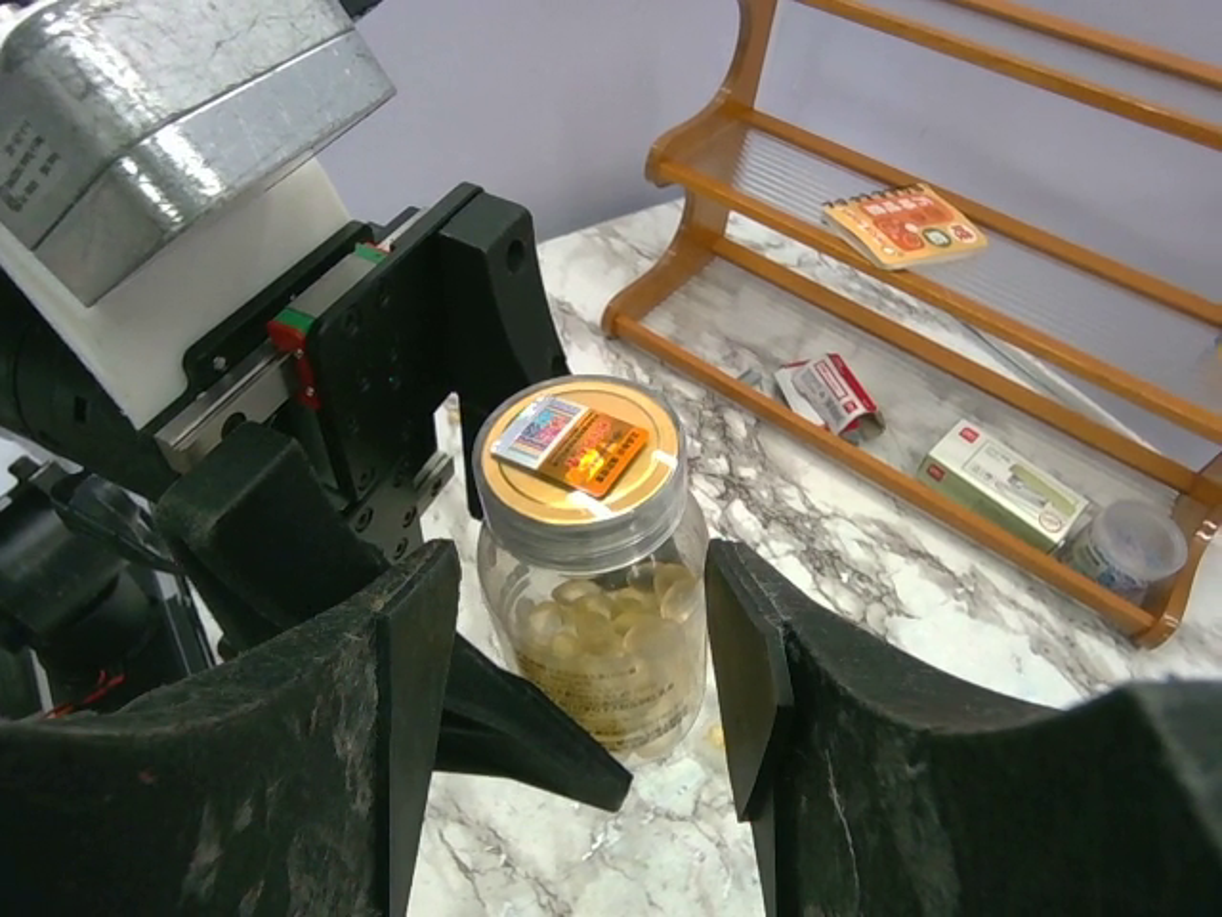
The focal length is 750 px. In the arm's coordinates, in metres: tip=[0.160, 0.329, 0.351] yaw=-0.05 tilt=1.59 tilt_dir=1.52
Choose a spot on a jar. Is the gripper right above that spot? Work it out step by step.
Jar: pixel (592, 583)
Where the gripper would land: (580, 554)
Error right in the image ≈ 0.003 m
Error up in the image ≈ -0.011 m
Image right, in the arm's axes = (cos(yaw), sin(yaw)) = (cos(-0.05), sin(-0.05)) = (0.999, -0.050)
Image up, in the arm's axes = (-sin(yaw), cos(yaw)) = (0.050, 0.999)
Move = error right * image right + error up * image up = 0.003 * (0.999, -0.050) + (-0.011) * (0.050, 0.999) = (0.002, -0.011) m
New position = tip + move = (0.160, 0.329) + (0.002, -0.011) = (0.162, 0.318) m
Length of the move = sqrt(0.002^2 + (-0.011)^2) = 0.011 m
Lined up (within 0.02 m)? 0.011 < 0.02, so yes
